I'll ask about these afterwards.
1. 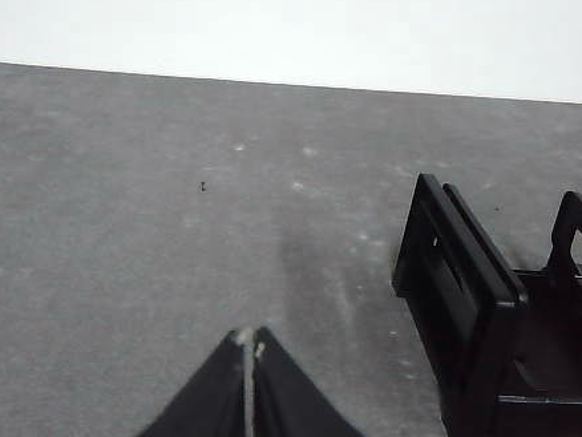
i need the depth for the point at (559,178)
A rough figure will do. 56 centimeters
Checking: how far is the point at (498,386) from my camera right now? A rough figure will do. 27 centimeters
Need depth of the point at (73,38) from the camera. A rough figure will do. 68 centimeters
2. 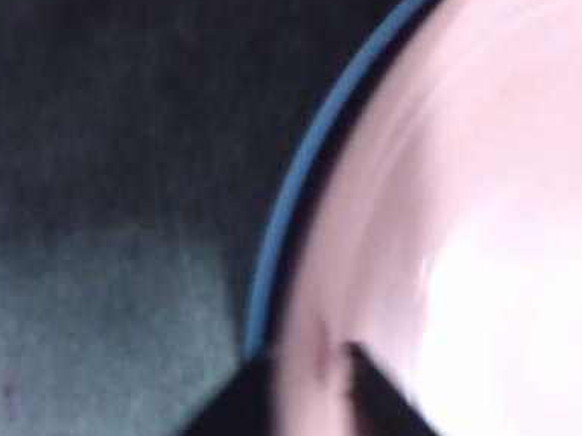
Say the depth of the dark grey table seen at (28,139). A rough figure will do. 14 centimeters
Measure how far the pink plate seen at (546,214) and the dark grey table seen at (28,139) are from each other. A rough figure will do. 11 centimeters
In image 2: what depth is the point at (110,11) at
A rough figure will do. 14 centimeters
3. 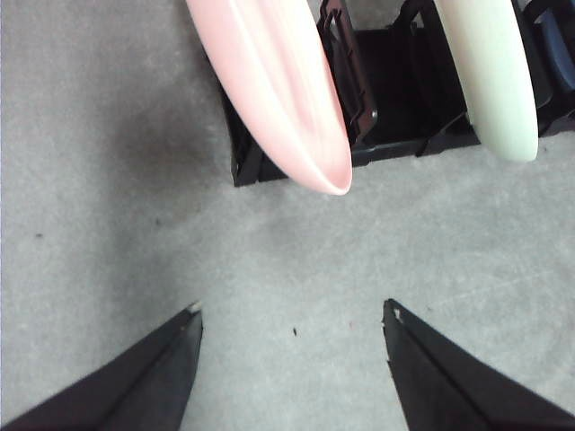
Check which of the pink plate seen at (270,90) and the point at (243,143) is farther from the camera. the point at (243,143)
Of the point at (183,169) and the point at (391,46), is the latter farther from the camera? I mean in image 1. yes
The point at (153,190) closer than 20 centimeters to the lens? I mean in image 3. no
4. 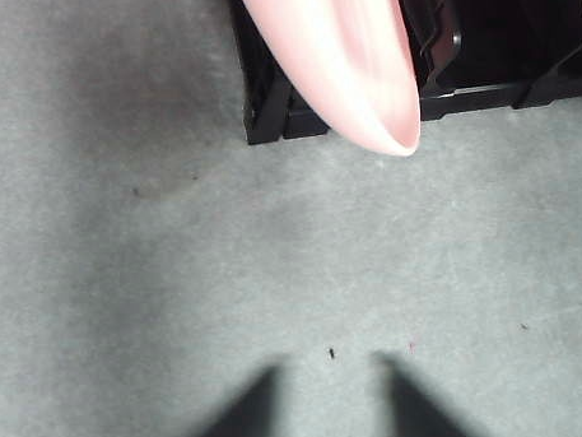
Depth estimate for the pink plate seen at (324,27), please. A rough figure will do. 16 centimeters
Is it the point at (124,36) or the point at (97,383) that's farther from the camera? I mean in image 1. the point at (124,36)
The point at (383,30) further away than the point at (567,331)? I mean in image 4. no
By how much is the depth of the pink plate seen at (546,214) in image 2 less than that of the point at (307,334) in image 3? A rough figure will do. 14 centimeters
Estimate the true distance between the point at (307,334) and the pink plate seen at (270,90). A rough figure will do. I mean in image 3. 19 centimeters
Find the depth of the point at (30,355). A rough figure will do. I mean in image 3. 25 centimeters
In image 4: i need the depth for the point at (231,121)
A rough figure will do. 30 centimeters
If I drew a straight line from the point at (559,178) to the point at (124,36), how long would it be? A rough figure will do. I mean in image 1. 48 centimeters
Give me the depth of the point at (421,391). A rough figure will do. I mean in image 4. 29 centimeters
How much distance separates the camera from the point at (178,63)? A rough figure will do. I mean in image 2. 14 centimeters
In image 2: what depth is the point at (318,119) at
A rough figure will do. 15 centimeters
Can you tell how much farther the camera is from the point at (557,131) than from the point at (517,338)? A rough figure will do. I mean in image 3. 6 centimeters
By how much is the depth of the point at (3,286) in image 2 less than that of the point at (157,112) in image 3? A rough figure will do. 17 centimeters
